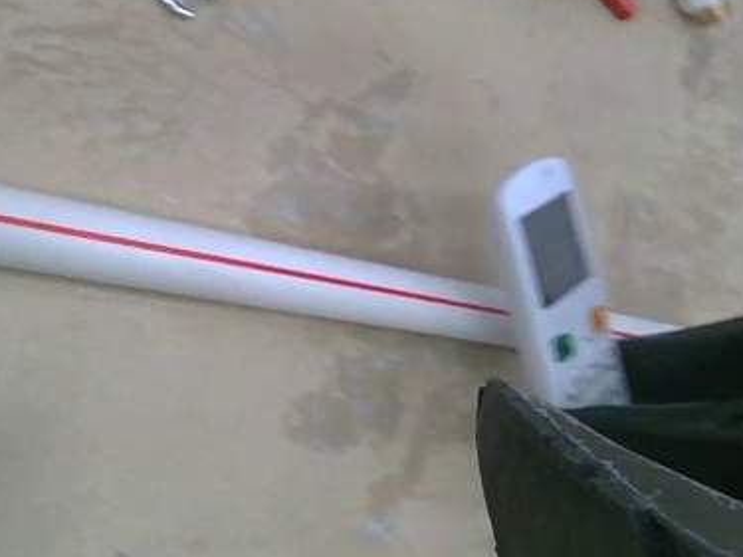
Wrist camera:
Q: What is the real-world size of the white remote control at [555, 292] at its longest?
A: 9.2 cm
